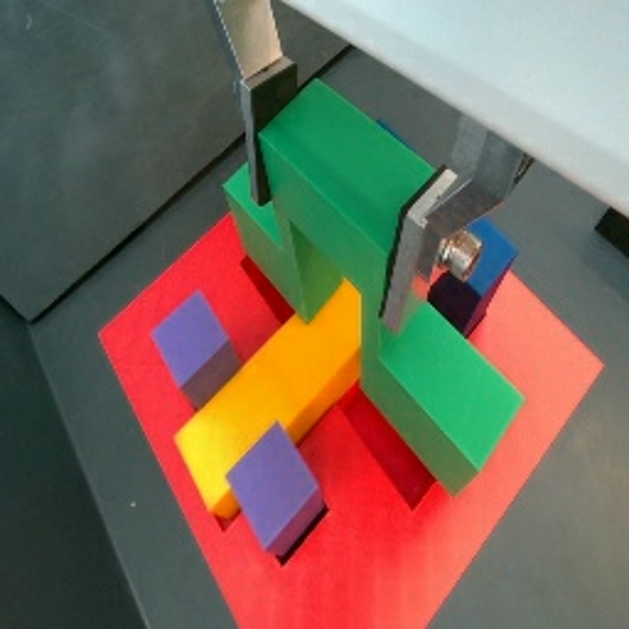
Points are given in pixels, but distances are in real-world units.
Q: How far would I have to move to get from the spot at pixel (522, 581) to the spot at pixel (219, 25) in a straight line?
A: 279 millimetres
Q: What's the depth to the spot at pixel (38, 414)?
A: 283 millimetres
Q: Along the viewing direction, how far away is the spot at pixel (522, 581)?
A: 238 millimetres
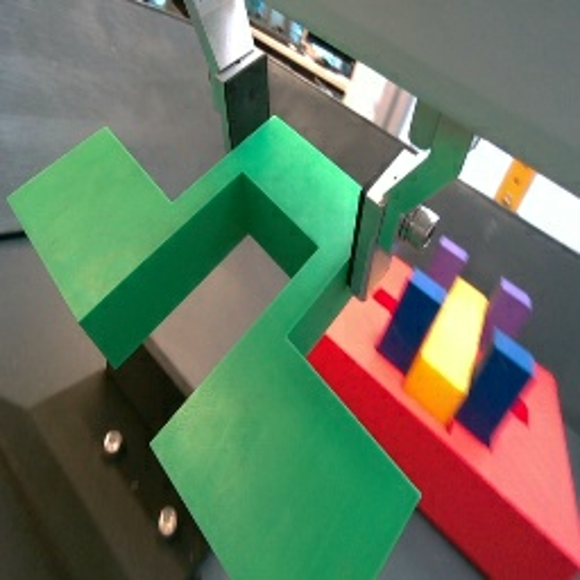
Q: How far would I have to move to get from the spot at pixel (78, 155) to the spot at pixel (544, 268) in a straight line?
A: 539 millimetres
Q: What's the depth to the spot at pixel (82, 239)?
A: 124 millimetres
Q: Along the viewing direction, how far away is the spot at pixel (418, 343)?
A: 284 millimetres
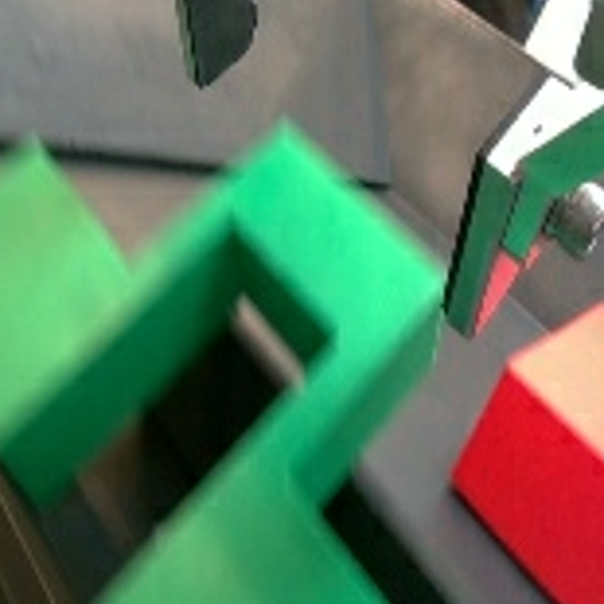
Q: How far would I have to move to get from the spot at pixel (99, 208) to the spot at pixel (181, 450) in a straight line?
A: 145 millimetres
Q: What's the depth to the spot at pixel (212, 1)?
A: 151 millimetres
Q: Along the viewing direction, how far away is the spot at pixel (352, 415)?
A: 144 millimetres
